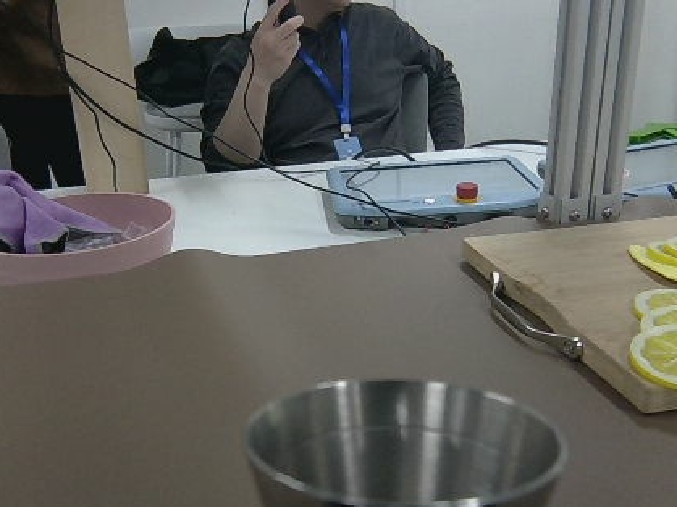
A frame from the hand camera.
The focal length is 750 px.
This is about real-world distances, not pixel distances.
Measured point to point, the spot at (x=83, y=4) and the spot at (x=84, y=123) are 165 mm apart.
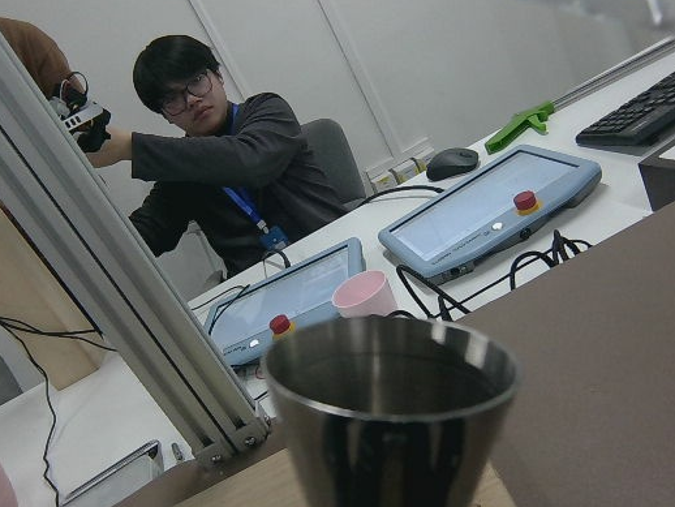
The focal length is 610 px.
Measured point to point, the spot at (x=252, y=57) and the spot at (x=167, y=106) are 1001 mm apart.
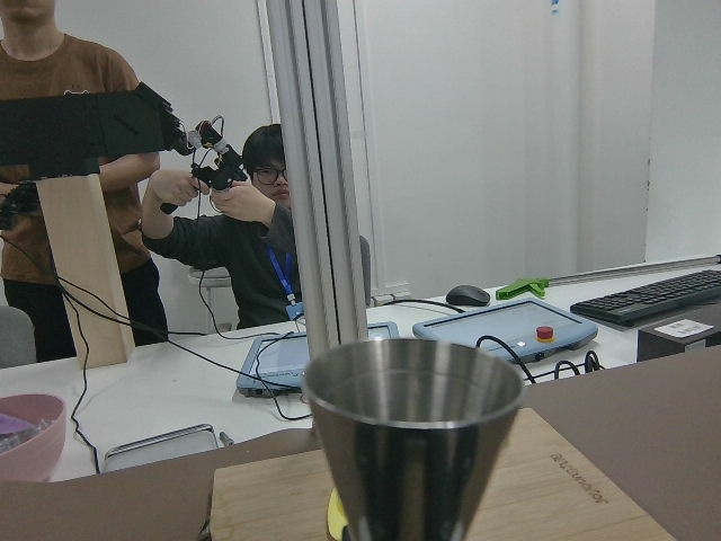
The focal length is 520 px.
Measured point to point, the spot at (x=389, y=116) and the spot at (x=622, y=289) are 1470 mm apart.
